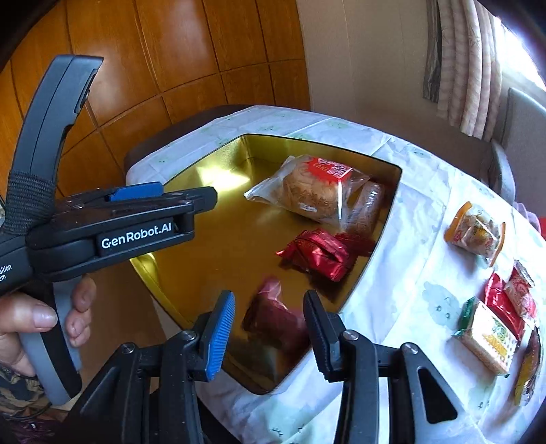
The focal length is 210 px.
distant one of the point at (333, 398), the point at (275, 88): The point at (275, 88).
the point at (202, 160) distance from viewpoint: 0.308 m.
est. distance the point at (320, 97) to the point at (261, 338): 1.807 m.
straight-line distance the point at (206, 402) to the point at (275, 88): 1.673 m.
